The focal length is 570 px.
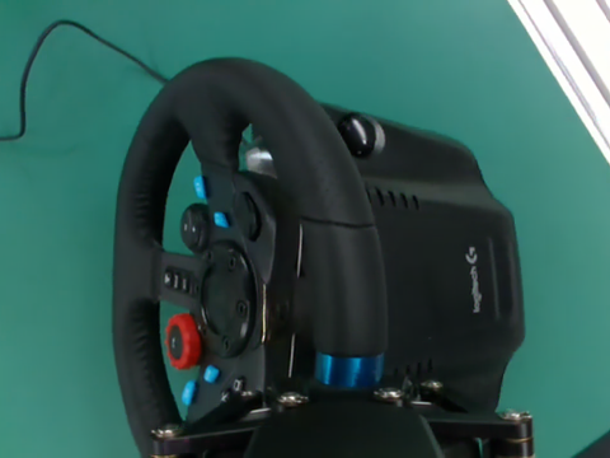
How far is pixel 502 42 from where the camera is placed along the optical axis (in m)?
0.500

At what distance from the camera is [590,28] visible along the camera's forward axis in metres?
0.496

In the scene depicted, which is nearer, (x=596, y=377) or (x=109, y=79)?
(x=596, y=377)

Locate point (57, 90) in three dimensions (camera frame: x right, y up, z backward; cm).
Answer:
(-22.6, 12.7, -55.0)

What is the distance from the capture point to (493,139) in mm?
496

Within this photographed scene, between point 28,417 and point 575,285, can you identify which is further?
point 28,417

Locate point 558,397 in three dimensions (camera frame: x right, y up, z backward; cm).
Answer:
(21.5, -14.3, -47.3)

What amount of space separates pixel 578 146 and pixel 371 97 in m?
0.186

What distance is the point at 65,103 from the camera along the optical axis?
0.548m

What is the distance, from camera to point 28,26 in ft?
1.836

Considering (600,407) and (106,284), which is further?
(106,284)

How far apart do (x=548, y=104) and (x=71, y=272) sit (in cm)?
44.9

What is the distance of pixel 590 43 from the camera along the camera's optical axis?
49.5 cm

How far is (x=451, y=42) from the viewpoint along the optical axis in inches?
19.92

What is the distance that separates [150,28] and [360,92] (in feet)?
0.663

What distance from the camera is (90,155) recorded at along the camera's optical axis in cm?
54.0

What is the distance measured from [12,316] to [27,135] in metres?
0.165

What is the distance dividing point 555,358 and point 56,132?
0.488 metres

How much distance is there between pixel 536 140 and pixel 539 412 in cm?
23.4

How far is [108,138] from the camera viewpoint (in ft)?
1.771

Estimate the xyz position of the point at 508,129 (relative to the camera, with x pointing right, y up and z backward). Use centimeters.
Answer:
(17.9, 8.8, -49.5)
